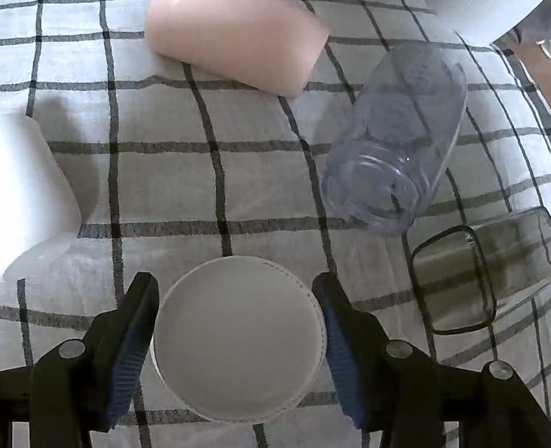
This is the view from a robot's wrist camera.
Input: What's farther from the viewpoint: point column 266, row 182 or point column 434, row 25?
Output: Point column 434, row 25
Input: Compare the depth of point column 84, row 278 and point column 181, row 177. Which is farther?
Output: Point column 181, row 177
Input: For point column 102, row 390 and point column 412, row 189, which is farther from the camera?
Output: Point column 412, row 189
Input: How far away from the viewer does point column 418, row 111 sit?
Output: 18.4 centimetres
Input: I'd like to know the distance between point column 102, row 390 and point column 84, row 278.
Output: 12.6 centimetres
